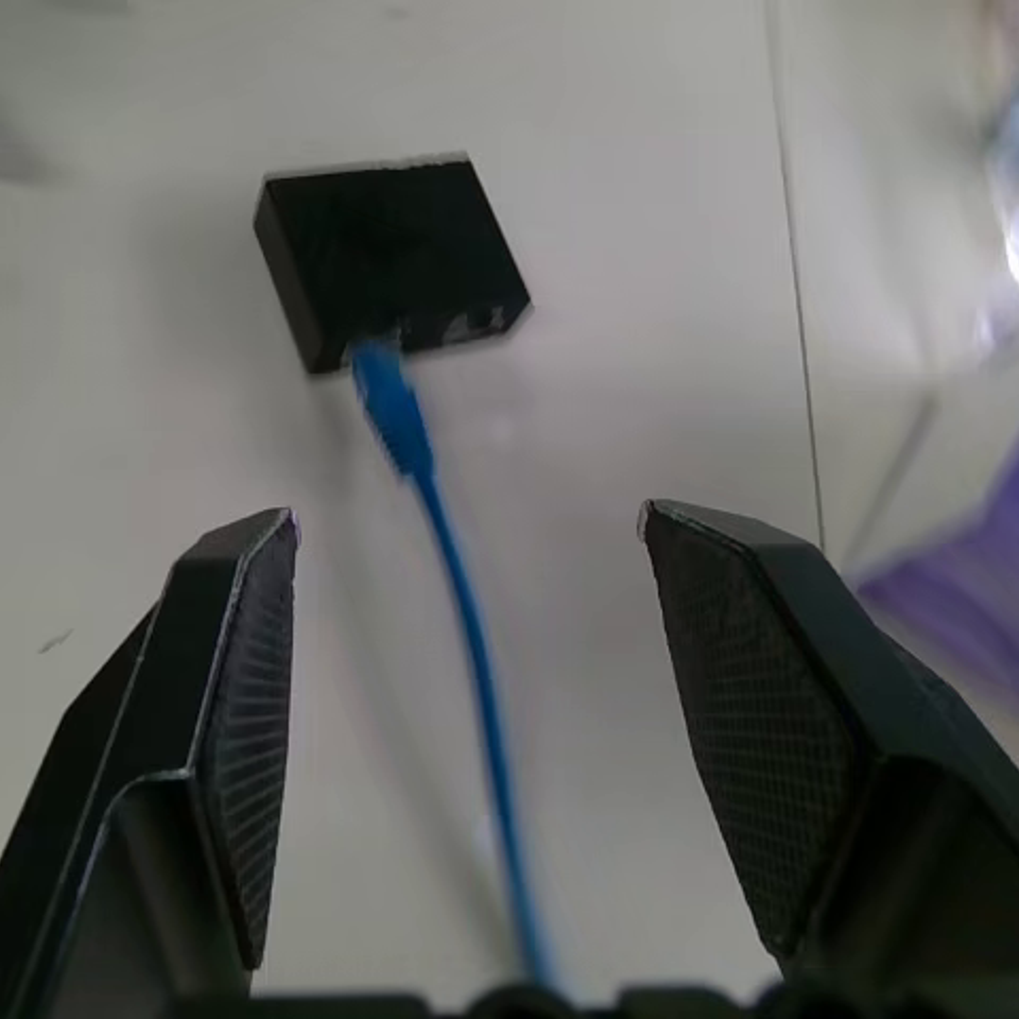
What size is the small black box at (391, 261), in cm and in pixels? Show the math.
True size ~ 4.4 cm
Edges: (371, 169), (412, 351)
Apparent size = sqrt((412 - 371)**2 + (351 - 169)**2) = 187 px
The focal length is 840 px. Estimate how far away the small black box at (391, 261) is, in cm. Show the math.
Depth = focal length * true size / apparent size = 840 * 4.4 / 187 = 19.8 cm
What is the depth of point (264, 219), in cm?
18.8
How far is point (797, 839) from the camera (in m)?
0.067
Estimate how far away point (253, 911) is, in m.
0.070
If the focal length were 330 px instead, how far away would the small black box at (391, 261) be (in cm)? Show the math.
Depth = focal length * true size / apparent size = 330 * 4.4 / 187 = 7.8 cm
